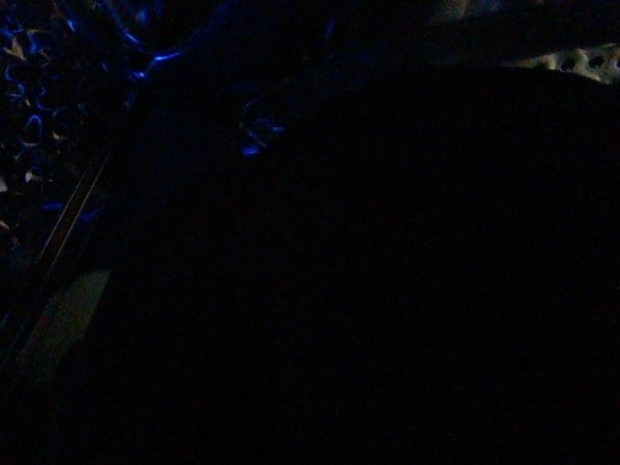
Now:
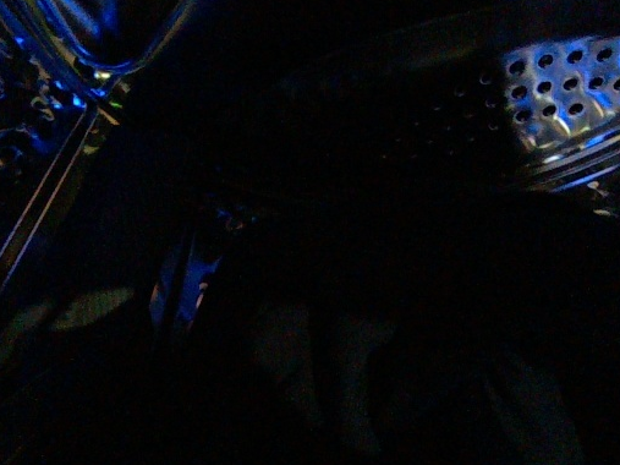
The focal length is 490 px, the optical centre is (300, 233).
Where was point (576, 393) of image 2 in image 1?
on the gripper
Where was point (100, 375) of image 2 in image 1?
on the gripper
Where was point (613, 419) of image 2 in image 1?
on the gripper
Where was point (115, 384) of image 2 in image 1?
on the gripper
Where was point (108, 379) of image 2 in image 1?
on the gripper
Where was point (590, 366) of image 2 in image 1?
on the gripper
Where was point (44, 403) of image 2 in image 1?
on the gripper
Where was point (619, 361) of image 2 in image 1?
on the gripper
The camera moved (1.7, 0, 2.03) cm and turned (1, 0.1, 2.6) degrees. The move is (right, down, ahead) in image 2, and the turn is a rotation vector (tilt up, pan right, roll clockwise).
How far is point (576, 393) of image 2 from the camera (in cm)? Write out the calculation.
Same point in image 1: it moves with the camera, so can't triangulate
Depth ~ 8.9 cm
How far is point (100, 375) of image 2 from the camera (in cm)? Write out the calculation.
Same point in image 1: it moves with the camera, so can't triangulate
Depth ~ 7.9 cm
